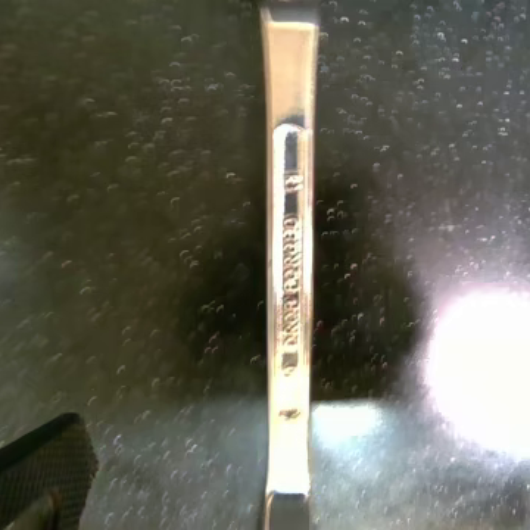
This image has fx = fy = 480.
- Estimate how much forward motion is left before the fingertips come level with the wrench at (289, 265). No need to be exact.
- Approximately 2 in.
